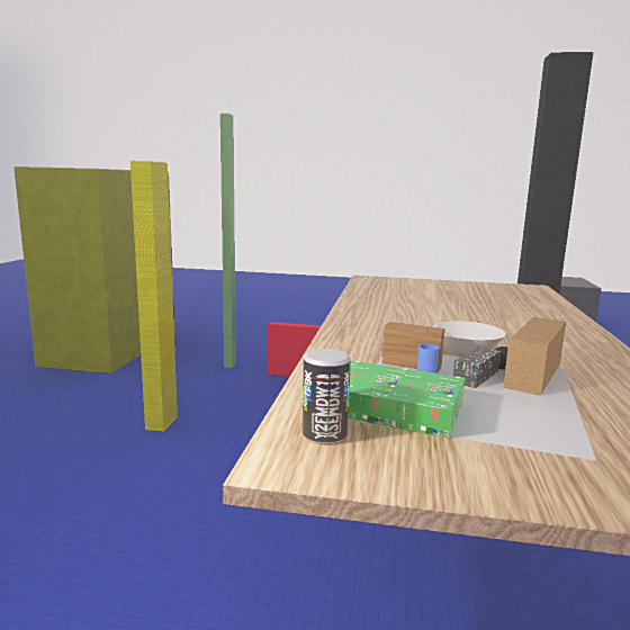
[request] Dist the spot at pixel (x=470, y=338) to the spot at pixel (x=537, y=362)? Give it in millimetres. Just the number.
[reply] 309
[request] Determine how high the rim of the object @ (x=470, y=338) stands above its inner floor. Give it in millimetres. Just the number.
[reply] 40
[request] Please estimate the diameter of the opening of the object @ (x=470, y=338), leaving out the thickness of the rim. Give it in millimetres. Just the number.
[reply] 148
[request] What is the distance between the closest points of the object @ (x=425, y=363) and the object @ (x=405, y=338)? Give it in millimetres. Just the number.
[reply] 13
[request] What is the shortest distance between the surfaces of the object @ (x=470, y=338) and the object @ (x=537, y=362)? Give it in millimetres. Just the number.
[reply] 49
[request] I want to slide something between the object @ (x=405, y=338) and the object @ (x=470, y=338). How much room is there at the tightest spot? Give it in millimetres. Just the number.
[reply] 73
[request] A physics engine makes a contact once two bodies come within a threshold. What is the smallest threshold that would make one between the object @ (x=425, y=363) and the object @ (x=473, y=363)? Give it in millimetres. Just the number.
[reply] 32
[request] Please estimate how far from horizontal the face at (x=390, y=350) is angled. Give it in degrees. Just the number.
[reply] 90
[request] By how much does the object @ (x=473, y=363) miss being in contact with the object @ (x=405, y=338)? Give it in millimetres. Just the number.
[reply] 44
